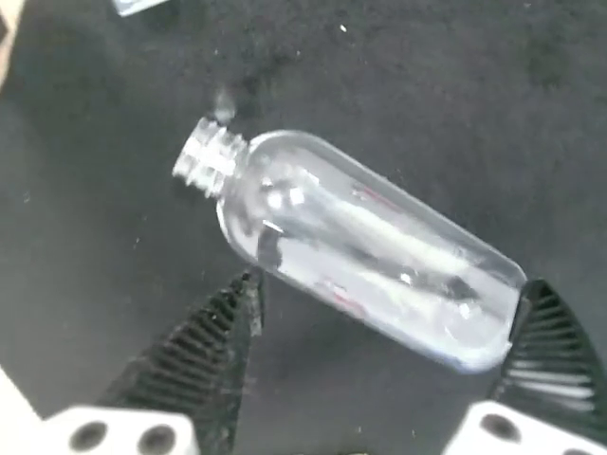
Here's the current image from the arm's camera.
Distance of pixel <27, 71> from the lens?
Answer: Pixel <27, 71> sits about 12.1 cm away.
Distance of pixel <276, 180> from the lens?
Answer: Pixel <276, 180> sits about 12.0 cm away.
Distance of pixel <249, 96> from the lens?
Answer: Pixel <249, 96> sits about 12.9 cm away.
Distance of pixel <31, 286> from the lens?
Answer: Pixel <31, 286> sits about 15.7 cm away.
